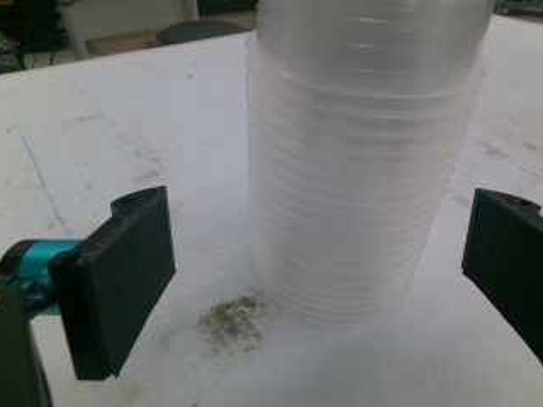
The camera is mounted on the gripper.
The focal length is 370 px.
> From this vantage point, how far off is the board seen at (x=233, y=321)?
A: 15 centimetres
B: 26 centimetres
A
> Seen from the camera, which is farther off, the spot at pixel (x=316, y=51) or the spot at pixel (x=83, y=306)?
A: the spot at pixel (x=83, y=306)
B: the spot at pixel (x=316, y=51)
B
> Which one is more in the foreground, the spot at pixel (x=296, y=77) or the spot at pixel (x=491, y=380)?
A: the spot at pixel (x=296, y=77)
B: the spot at pixel (x=491, y=380)
A
